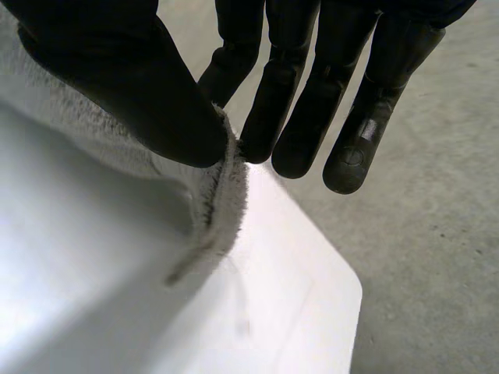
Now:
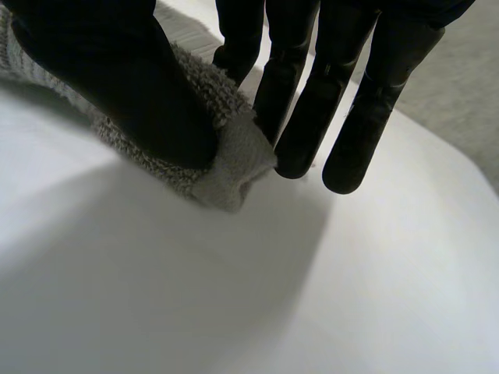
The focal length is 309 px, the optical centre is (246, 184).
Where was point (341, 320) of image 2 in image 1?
out of view
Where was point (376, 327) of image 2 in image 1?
out of view
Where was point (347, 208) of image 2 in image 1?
[228, 331]
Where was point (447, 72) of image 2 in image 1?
[358, 221]
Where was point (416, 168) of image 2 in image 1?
[302, 297]
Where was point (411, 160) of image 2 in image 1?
[302, 289]
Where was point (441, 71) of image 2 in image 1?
[355, 218]
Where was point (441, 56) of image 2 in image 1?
[356, 209]
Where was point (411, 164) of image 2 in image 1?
[300, 292]
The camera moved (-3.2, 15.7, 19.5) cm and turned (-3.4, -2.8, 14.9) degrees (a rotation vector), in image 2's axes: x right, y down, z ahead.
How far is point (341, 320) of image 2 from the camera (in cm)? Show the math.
In image 1: out of view, so can't triangulate
Estimated depth ≈ 16.9 cm
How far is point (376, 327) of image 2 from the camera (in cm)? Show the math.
In image 1: out of view, so can't triangulate
Estimated depth ≈ 17.8 cm
